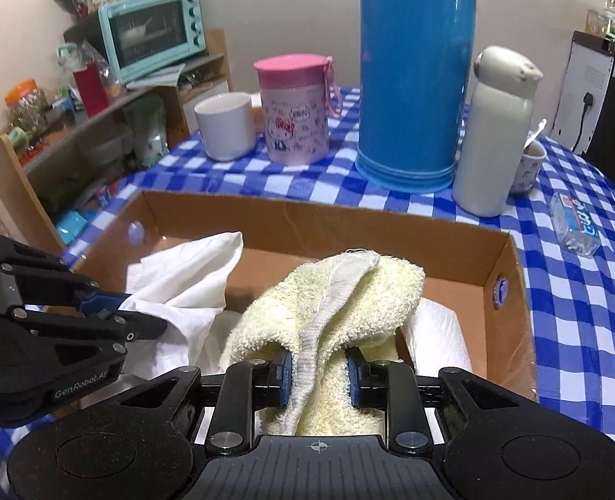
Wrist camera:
From the camera's point of view, is the white paper sheet at (437,335) more than 100 millimetres away? Answer: Yes.
how far away is the spot at pixel (542,401) from the white paper sheet at (437,335)
Don't use digits. Answer: One hundred fourteen millimetres.
Compute the depth of the pale yellow terry towel at (340,301) in camera coordinates. Don't use digits. Answer: One hundred nineteen millimetres.
Is the spot at pixel (542,401) nearer than 100 millimetres to the camera or not? Answer: No.
How far is the spot at pixel (89,134) from where the picture was taken? Don't use digits. Answer: Eight hundred sixty-two millimetres.
How far away from the viewer does the spot at pixel (300,235) sit? Don't use digits. Answer: Two hundred sixty-seven millimetres.
